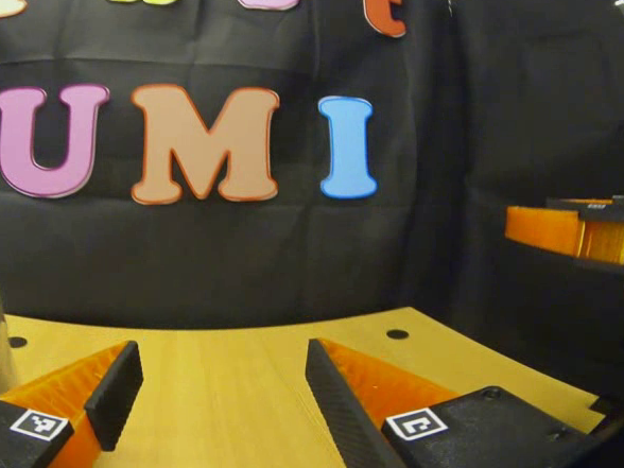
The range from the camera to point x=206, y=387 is 45 cm.
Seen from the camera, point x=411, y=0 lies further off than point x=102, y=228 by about 19 cm.
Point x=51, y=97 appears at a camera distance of 53 cm.
